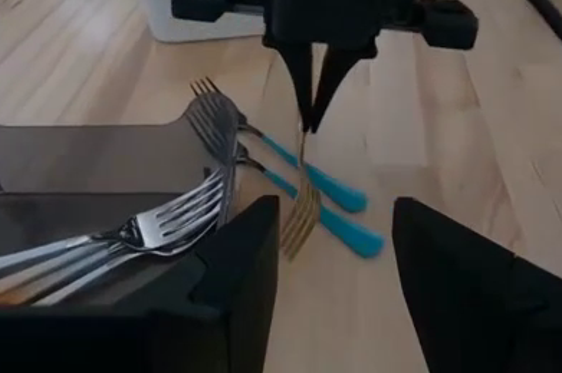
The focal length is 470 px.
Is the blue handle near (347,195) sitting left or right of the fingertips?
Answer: Right.
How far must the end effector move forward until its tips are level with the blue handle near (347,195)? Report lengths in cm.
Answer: 18.5 cm.
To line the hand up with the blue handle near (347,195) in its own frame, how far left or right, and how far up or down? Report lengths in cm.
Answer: 2.0 cm to the right, 8.4 cm down.
